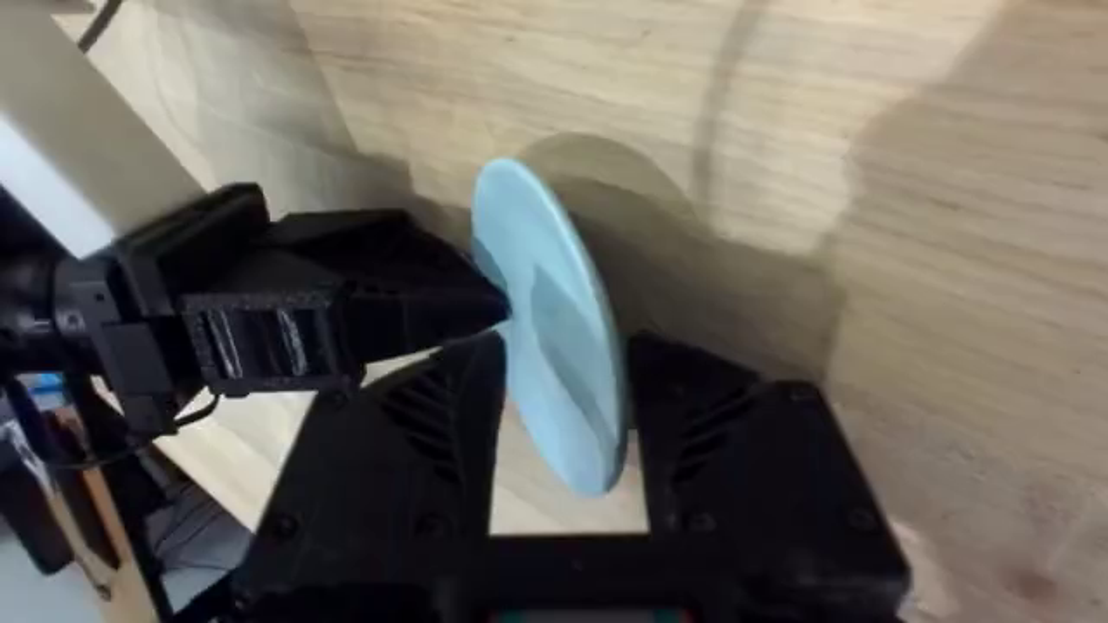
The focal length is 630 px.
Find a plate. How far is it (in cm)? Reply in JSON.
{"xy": [556, 338], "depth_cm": 20.4}
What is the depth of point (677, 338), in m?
0.21
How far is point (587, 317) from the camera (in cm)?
17.7
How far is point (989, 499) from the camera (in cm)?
17.4
